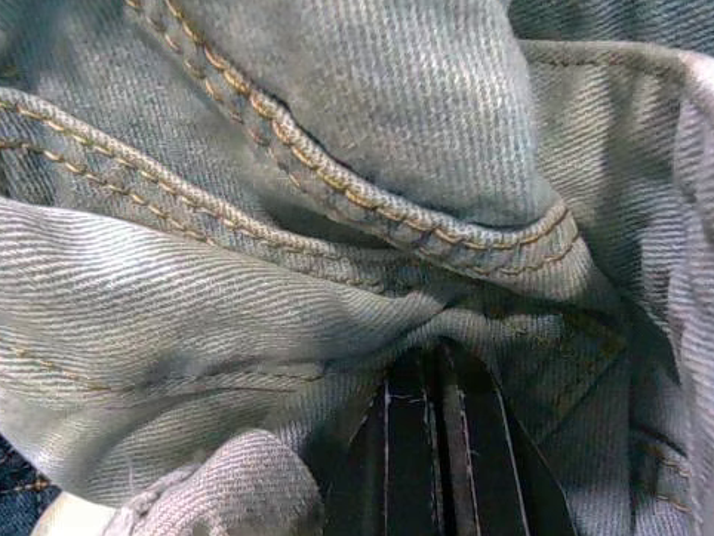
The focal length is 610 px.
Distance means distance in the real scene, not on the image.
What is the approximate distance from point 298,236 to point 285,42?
27 mm

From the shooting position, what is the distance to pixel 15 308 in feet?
0.226

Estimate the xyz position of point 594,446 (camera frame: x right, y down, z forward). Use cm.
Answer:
(4.0, 3.0, 10.2)

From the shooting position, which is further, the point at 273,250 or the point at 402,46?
the point at 273,250

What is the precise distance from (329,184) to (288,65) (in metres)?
0.015

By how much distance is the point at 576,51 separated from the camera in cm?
7.7

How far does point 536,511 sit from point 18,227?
0.218 ft

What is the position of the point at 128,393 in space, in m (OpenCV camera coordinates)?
(-0.030, 0.016, 0.078)

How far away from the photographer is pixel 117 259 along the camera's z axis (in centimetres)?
7.7

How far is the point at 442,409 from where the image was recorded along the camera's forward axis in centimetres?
7.9

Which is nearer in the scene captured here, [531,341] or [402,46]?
[402,46]

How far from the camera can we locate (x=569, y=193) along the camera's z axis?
8.4 cm

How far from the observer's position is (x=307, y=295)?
9.0 centimetres

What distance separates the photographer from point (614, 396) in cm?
10.0

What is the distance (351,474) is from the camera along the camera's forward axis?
75mm

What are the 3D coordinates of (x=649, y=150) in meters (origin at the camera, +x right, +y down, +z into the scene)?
(0.036, -0.014, 0.075)

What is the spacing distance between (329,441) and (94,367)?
3.6 cm

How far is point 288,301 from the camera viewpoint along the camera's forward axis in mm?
89

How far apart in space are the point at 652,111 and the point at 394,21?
0.034 meters

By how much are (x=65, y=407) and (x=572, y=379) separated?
0.078 m
